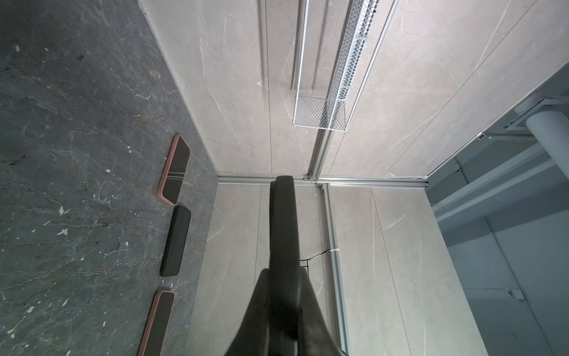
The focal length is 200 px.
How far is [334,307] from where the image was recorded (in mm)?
676

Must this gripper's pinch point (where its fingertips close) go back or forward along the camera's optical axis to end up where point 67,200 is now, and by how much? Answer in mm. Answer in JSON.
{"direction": "forward", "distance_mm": 143}

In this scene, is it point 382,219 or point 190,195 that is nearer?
point 190,195

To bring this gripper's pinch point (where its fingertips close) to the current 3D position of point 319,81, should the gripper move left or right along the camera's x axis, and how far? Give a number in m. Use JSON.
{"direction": "right", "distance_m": 0.091}

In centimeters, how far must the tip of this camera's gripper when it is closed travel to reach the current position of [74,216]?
30.2

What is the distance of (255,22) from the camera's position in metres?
0.404

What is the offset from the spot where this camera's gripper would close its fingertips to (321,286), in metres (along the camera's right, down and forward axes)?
(0.135, 0.339, 0.617)

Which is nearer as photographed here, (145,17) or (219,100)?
(145,17)

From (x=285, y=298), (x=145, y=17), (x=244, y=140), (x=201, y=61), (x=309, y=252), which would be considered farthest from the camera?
(x=309, y=252)

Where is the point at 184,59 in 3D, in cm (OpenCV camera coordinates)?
(-23.2, -24.1, 46.5)

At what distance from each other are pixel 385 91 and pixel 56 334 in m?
0.722

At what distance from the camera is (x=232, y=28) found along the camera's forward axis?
1.355 feet

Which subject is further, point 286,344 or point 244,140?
point 244,140

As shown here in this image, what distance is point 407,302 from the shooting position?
27.37 inches

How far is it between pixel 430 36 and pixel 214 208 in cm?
84.8

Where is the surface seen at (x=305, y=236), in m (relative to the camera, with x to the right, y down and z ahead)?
(0.090, 0.251, 0.803)

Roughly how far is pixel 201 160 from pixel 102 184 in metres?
0.365

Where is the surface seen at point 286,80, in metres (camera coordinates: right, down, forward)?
(0.006, -0.217, 0.515)

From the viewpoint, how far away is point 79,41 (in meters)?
0.248

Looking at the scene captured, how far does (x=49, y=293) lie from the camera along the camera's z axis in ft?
0.729

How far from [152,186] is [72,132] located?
0.175m

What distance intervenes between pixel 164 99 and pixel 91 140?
0.645 ft

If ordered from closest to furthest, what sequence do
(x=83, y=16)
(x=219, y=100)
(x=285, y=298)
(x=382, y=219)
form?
(x=285, y=298) → (x=83, y=16) → (x=219, y=100) → (x=382, y=219)

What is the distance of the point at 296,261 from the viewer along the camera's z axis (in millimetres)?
71

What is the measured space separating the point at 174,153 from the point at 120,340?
0.330 metres

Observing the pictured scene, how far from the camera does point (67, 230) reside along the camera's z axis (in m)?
0.240

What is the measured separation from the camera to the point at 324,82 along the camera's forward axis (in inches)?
20.31
